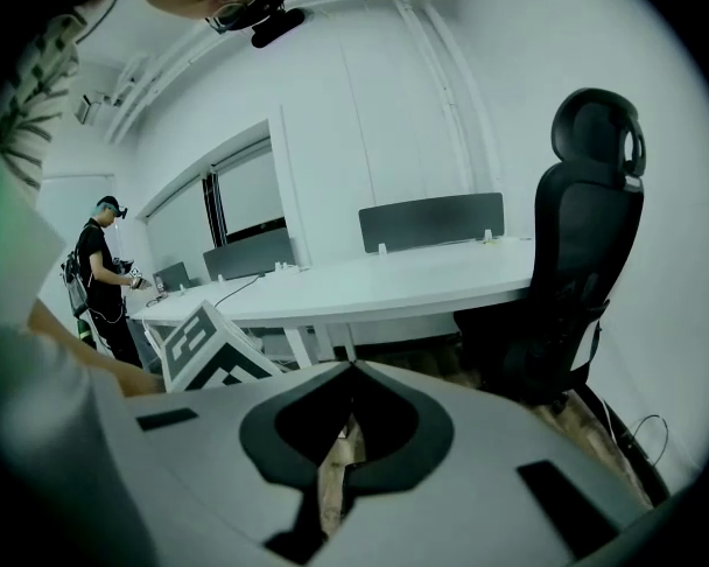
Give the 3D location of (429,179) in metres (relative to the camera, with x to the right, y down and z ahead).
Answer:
(0.429, -0.594, 0.875)

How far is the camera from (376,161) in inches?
34.70

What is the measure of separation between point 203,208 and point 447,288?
1904 millimetres

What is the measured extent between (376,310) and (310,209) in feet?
2.75

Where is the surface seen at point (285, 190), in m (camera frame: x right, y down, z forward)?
(-0.430, -0.571, 0.979)

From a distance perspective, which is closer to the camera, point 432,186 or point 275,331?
point 432,186

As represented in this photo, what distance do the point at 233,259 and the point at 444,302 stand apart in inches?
50.16

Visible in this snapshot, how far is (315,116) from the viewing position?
0.82m

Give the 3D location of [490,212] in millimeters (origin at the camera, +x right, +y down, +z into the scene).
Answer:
(729, -374, 773)

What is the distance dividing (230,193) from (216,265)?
62.6 cm

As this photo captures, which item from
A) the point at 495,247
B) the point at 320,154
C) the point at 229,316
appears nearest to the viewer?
the point at 229,316

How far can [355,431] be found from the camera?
0.76m

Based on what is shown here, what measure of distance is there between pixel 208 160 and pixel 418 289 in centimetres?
178.4

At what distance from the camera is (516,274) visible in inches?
14.47

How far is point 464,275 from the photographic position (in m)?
0.44

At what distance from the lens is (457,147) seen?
73.2 centimetres

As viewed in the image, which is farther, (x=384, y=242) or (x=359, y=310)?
(x=384, y=242)

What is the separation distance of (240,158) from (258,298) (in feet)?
4.29

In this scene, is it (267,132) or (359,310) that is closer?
(359,310)

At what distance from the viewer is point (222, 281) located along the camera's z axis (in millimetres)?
1132

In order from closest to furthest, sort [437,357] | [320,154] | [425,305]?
[425,305] → [320,154] → [437,357]

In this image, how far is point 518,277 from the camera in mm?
352

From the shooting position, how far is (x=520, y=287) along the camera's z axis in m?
0.34
